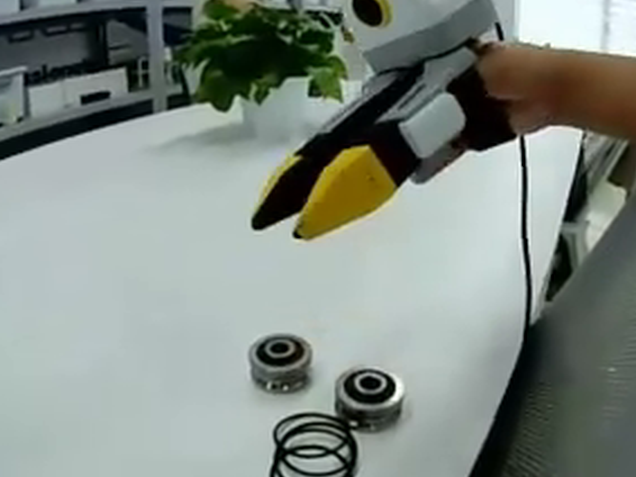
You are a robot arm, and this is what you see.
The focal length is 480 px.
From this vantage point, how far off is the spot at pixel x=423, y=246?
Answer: Approx. 490 mm
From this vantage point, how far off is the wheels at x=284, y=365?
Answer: Approx. 289 mm
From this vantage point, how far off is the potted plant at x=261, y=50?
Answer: Approx. 880 mm
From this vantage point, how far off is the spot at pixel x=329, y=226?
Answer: Approx. 222 mm
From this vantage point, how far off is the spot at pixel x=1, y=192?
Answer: Approx. 750 mm
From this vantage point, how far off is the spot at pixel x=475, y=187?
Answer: Approx. 669 mm
